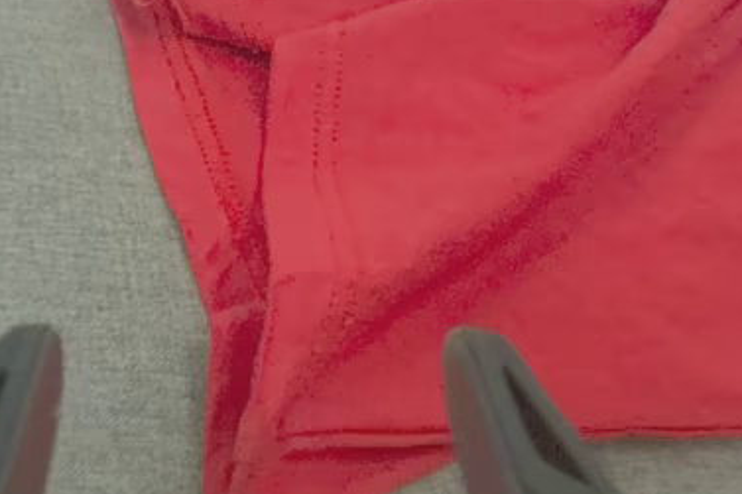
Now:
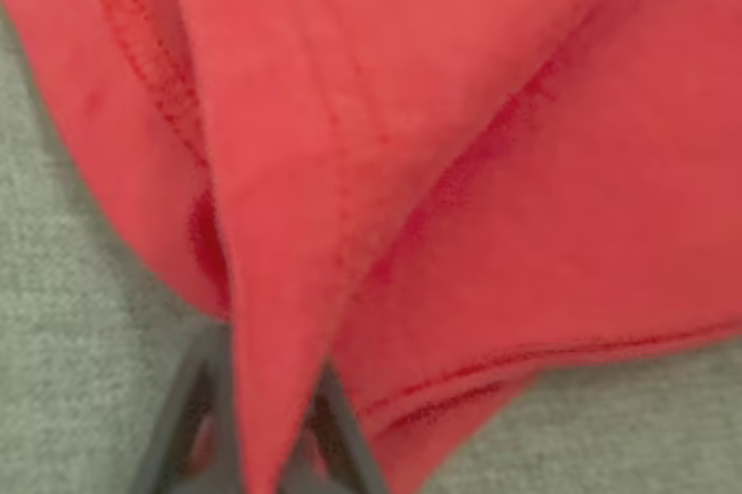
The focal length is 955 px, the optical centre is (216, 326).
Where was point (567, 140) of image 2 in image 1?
[509, 316]
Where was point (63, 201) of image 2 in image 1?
[200, 328]
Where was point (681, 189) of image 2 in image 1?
[582, 351]
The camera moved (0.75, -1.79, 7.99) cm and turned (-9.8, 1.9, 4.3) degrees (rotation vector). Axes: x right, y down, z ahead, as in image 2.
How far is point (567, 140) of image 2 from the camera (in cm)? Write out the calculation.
Match in image 1: (509, 316)
Lens distortion: small
Without the rotation = (509, 316) rotated by (9.8, -1.9, -4.3) degrees = (472, 131)
Disparity in x = 472 - 567 = -95 px
Pixels from centre = 472 - 216 = 256 px
Depth = (focal length * move right - pixels from centre * move ahead) / disparity = (955 * 0.75 - 256 * 7.99) / (-95) = (716.25 - 2045.44) / (-95) = -1329.19 / (-95) = 14.0 cm
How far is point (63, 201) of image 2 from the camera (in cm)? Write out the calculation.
Match in image 1: (200, 328)
Lens distortion: small
Without the rotation = (200, 328) rotated by (9.8, -1.9, -4.3) degrees = (162, 166)
Disparity in x = 162 - 63 = 99 px
Pixels from centre = 162 - 216 = -54 px
Depth = (focal length * move right - pixels from centre * move ahead) / disparity = (955 * 0.75 - (-54) * 7.99) / 99 = (716.25 - (-431.46)) / 99 = 1147.71 / 99 = 11.6 cm
